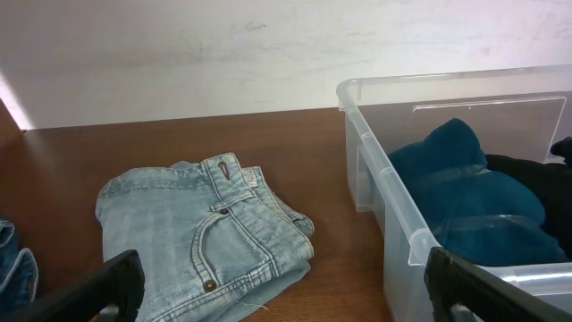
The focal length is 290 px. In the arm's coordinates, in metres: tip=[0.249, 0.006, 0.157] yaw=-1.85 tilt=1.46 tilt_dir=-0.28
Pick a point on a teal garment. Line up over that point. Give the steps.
Teal garment: at (481, 210)
Spot straight below the gripper: below the image
Error right in the image: about 0.165 m
Error up in the image: about 0.125 m
Image right, in the arm's axes = (cos(yaw), sin(yaw)) = (cos(-1.85), sin(-1.85)) = (-0.276, -0.961)
Image up, in the arm's axes = (-sin(yaw), cos(yaw)) = (0.961, -0.276)
Move = error right * image right + error up * image up = 0.165 * (-0.276, -0.961) + 0.125 * (0.961, -0.276) = (0.075, -0.193) m
Goal = tip + move = (0.249, 0.006) + (0.075, -0.193) = (0.324, -0.187) m
Length of the move = sqrt(0.075^2 + (-0.193)^2) = 0.207 m
Lined up before the move (within 0.02 m)? 0.207 >= 0.02, so no
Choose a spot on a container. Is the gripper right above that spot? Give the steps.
Container: at (511, 102)
Spot straight below the gripper: below the image
Error right in the image: about 0.277 m
Error up in the image: about 0.278 m
Image right, in the arm's axes = (cos(yaw), sin(yaw)) = (cos(-1.85), sin(-1.85)) = (-0.276, -0.961)
Image up, in the arm's axes = (-sin(yaw), cos(yaw)) = (0.961, -0.276)
Move = error right * image right + error up * image up = 0.277 * (-0.276, -0.961) + 0.278 * (0.961, -0.276) = (0.191, -0.343) m
Goal = tip + move = (0.249, 0.006) + (0.191, -0.343) = (0.440, -0.337) m
Length of the move = sqrt(0.191^2 + (-0.343)^2) = 0.393 m
Lined up (within 0.02 m)? 0.393 >= 0.02, so no
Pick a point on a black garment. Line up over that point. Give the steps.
Black garment: at (547, 178)
Spot straight below the gripper: below the image
Error right in the image: about 0.258 m
Error up in the image: about 0.172 m
Image right, in the arm's axes = (cos(yaw), sin(yaw)) = (cos(-1.85), sin(-1.85)) = (-0.276, -0.961)
Image up, in the arm's axes = (-sin(yaw), cos(yaw)) = (0.961, -0.276)
Move = error right * image right + error up * image up = 0.258 * (-0.276, -0.961) + 0.172 * (0.961, -0.276) = (0.094, -0.295) m
Goal = tip + move = (0.249, 0.006) + (0.094, -0.295) = (0.343, -0.289) m
Length of the move = sqrt(0.094^2 + (-0.295)^2) = 0.310 m
Lined up before the move (within 0.02 m)? 0.310 >= 0.02, so no
